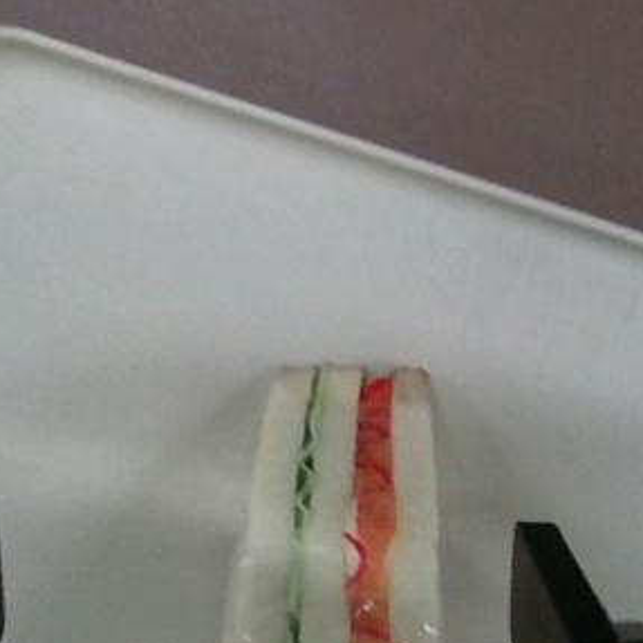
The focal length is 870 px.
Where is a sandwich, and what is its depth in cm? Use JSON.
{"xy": [339, 592], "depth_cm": 19.5}
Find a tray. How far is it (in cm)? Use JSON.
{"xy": [32, 290], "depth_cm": 26.7}
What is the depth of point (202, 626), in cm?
27.2
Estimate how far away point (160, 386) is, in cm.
26.8
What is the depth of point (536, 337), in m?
0.268
